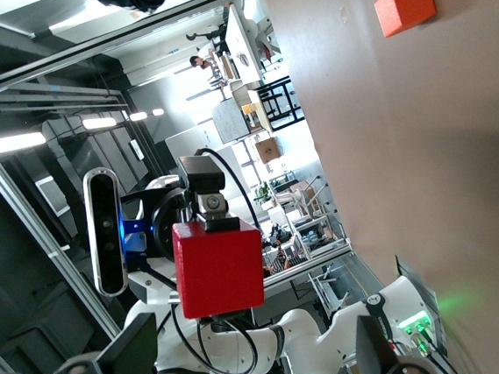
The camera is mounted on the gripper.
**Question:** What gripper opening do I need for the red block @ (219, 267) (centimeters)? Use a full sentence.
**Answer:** From the image, the width of the red block @ (219, 267) is estimated at 6.2 centimeters.

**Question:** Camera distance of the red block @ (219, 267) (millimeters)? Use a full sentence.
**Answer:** From where the picture was taken, the red block @ (219, 267) is about 246 millimeters away.

